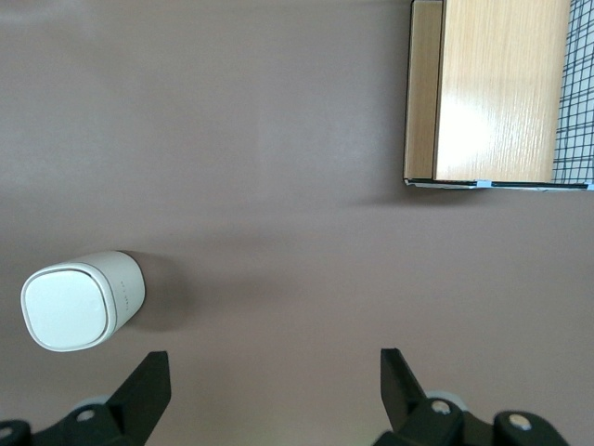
| depth reading for point (74, 373) | 669 mm |
| depth reading for point (351, 332) | 654 mm |
| depth reading for point (212, 193) | 621 mm |
